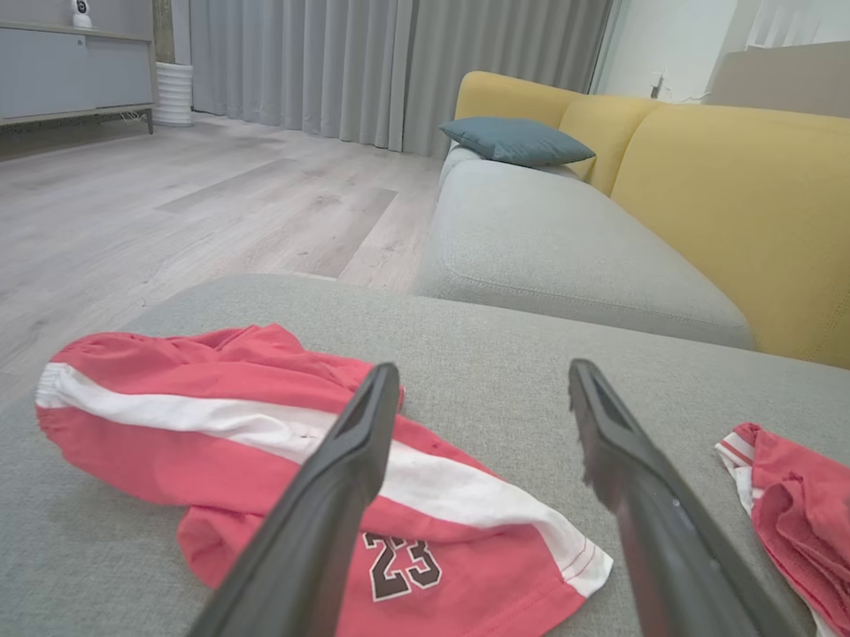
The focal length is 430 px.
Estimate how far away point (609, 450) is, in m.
0.08
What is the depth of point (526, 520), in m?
0.21
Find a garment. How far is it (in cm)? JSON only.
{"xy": [191, 418], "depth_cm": 20.0}
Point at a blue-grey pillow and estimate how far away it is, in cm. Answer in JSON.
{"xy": [521, 142], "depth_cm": 163.3}
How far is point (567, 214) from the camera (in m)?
0.97
